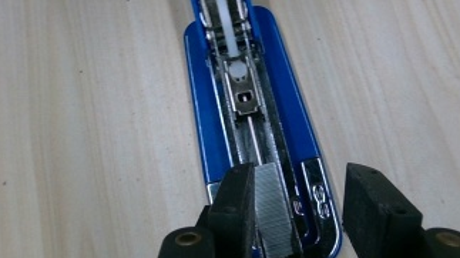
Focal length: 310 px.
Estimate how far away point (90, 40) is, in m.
0.169
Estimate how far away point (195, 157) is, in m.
0.158
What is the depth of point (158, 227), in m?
0.153
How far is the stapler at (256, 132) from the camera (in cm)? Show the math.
Real span: about 5.2 cm
Edge pixels: (200, 147), (307, 120)
Span in the image = sqrt((307 - 200)^2 + (147 - 120)^2) = 110 px
Depth = focal length * real span / span in the image = 310 * 5.2 / 110 = 14.7 cm
